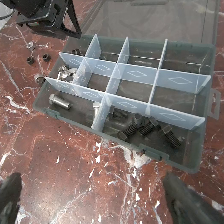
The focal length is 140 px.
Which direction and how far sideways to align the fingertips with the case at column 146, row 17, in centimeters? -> 15.0 cm right
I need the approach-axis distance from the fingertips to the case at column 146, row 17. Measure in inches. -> about 14.1 in
